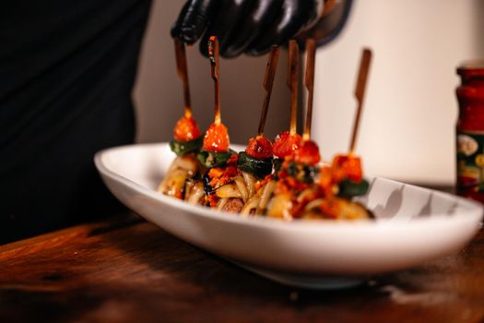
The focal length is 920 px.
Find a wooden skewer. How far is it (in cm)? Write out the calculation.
Location: (360, 93)
Edges: (351, 153), (367, 48)
Apparent size = sqrt((367 - 351)^2 + (153 - 48)^2) = 106 px
Physical size ≈ 7.8 cm
Distance from the camera = focal length * physical size / apparent size = 920 * 7.8 / 106 = 67.7 cm
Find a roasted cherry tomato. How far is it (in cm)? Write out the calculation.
Location: (286, 144)
Edges: (274, 152), (300, 136)
Apparent size = sqrt((300 - 274)^2 + (152 - 136)^2) = 31 px
Physical size ≈ 2.5 cm
Distance from the camera = focal length * physical size / apparent size = 920 * 2.5 / 31 = 74.2 cm
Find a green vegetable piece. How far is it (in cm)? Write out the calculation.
Location: (214, 158)
Edges: (198, 160), (236, 153)
Apparent size = sqrt((236 - 198)^2 + (160 - 153)^2) = 39 px
Physical size ≈ 3.4 cm
Distance from the camera = focal length * physical size / apparent size = 920 * 3.4 / 39 = 80.2 cm
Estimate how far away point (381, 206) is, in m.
0.752
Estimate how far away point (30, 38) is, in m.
0.947
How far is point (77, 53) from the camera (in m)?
1.002
